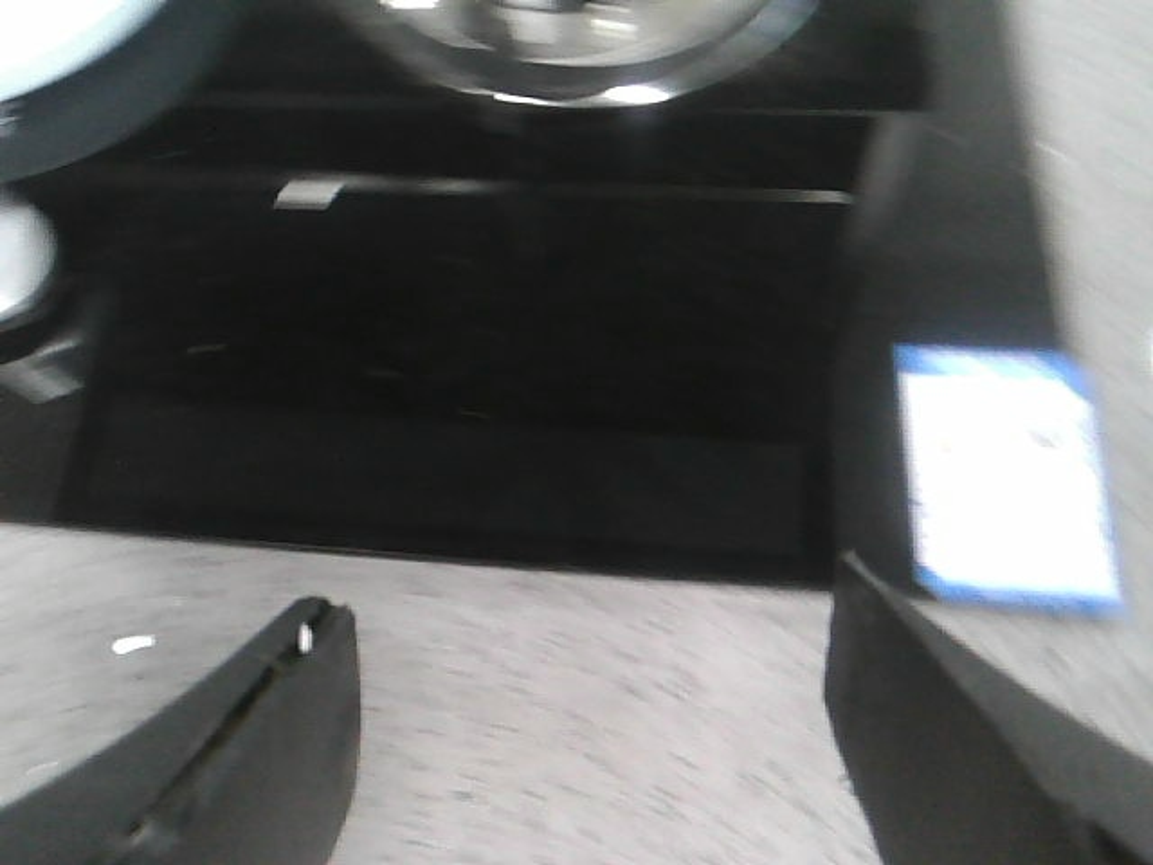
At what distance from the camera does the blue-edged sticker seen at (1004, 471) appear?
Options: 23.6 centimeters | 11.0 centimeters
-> 23.6 centimeters
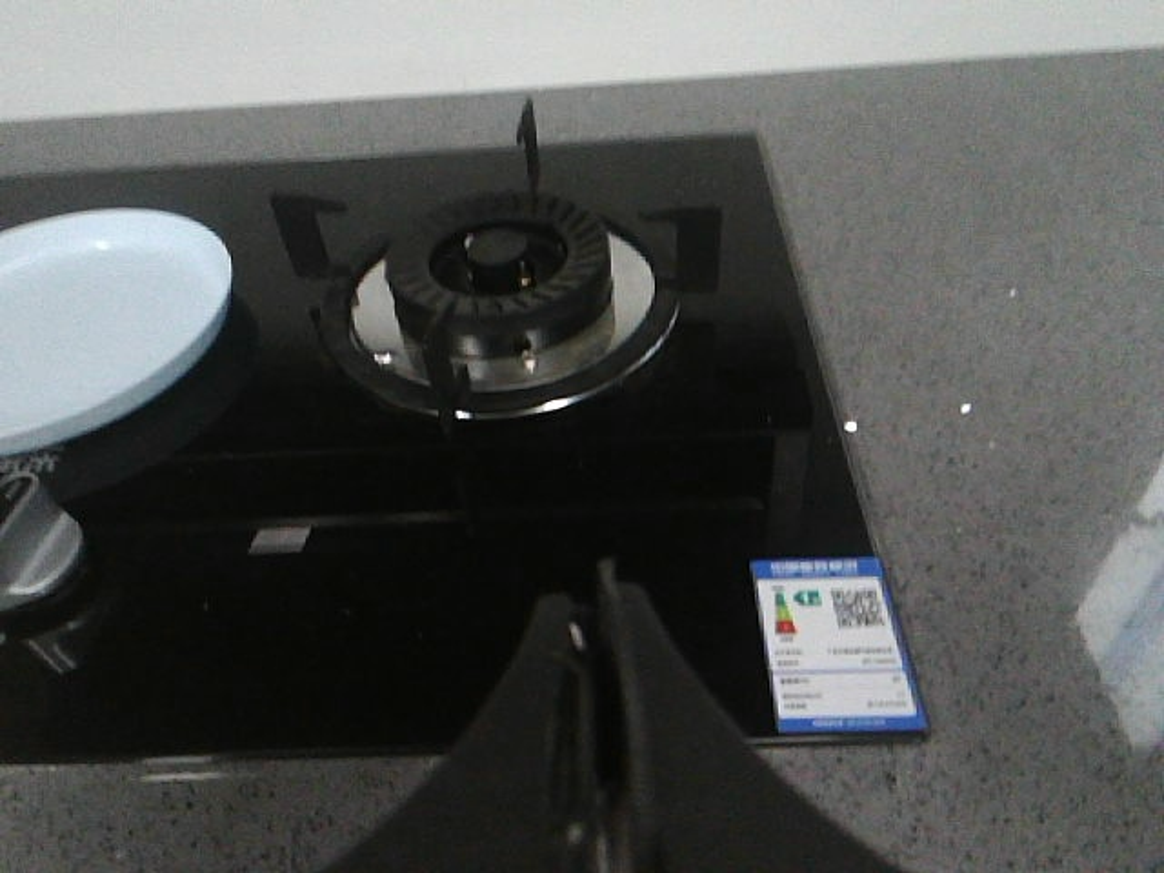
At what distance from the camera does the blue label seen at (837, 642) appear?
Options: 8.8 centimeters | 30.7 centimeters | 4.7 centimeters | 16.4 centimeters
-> 30.7 centimeters
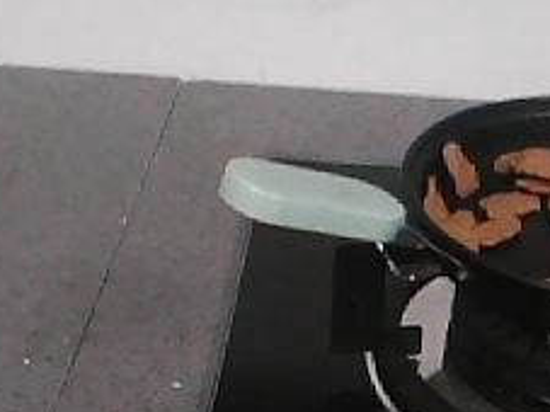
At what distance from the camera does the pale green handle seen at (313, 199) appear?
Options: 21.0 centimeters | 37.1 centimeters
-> 37.1 centimeters
